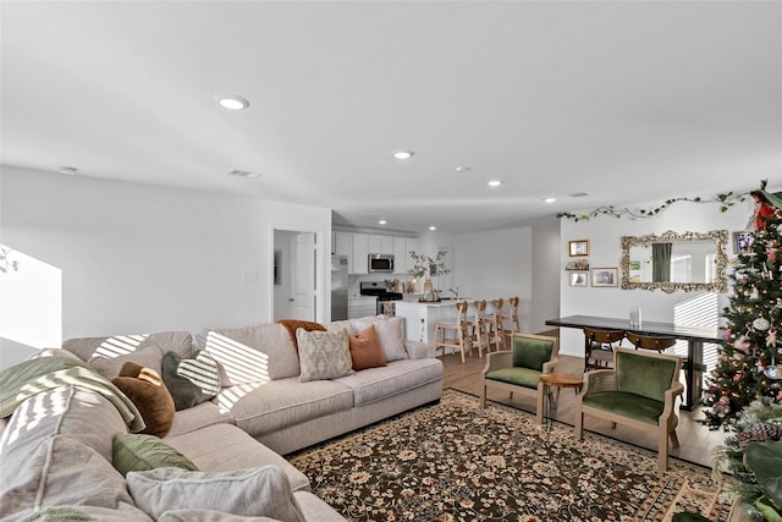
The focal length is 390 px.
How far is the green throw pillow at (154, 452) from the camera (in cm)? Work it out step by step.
Edges: (112, 465), (189, 460)
Real size ≈ 27.4 cm
Apparent size = sqrt((189 - 112)^2 + (465 - 460)^2) = 77 px
Distance = focal length * real size / apparent size = 390 * 27.4 / 77 = 138.8 cm
